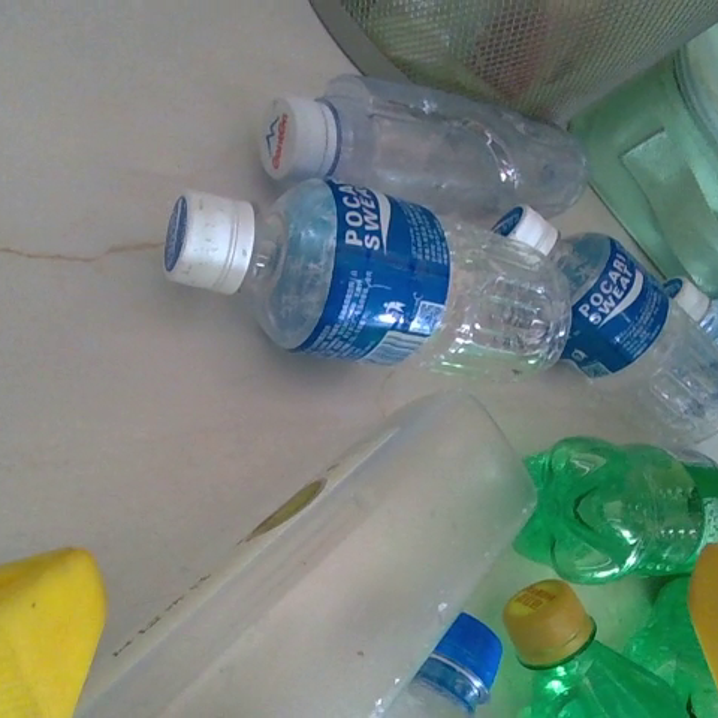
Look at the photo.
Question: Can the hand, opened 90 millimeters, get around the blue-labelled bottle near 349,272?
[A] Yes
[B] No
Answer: [A]

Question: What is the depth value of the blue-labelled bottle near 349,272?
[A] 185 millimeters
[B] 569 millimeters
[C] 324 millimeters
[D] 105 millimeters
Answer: [A]

